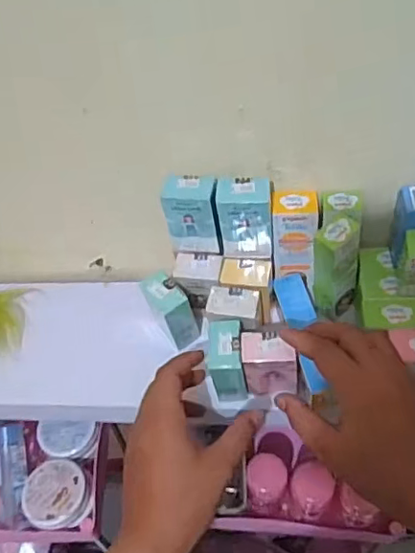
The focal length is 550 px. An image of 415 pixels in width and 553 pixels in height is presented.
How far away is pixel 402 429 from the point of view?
1.339ft

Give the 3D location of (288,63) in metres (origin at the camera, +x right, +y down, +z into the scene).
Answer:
(0.083, -0.220, 0.556)

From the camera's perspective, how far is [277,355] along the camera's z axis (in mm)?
488

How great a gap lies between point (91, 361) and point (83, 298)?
0.076 metres

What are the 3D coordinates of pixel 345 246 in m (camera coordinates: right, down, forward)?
(0.121, -0.027, 0.485)

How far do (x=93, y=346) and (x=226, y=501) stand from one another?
0.237 metres

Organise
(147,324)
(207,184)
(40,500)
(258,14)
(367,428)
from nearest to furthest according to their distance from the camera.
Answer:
(367,428)
(207,184)
(258,14)
(147,324)
(40,500)

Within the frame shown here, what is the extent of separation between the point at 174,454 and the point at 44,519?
1.043ft

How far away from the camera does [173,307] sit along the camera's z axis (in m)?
0.520

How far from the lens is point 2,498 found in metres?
0.692

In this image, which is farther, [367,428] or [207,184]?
[207,184]

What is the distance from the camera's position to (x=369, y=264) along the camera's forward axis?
0.542 metres

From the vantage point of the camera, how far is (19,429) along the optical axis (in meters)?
0.711

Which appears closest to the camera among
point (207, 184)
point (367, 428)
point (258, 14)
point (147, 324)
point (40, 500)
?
point (367, 428)

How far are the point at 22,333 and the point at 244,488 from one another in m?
0.307

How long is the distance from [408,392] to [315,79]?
1.050ft

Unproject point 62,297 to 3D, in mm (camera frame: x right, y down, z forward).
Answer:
(-168, 23, 639)

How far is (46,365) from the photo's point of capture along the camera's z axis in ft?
2.003

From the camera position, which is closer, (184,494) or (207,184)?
(184,494)

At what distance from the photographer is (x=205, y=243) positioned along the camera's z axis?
54.1cm

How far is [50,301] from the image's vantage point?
0.636m

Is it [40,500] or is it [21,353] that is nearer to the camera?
[21,353]

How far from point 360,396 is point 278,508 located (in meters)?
0.337
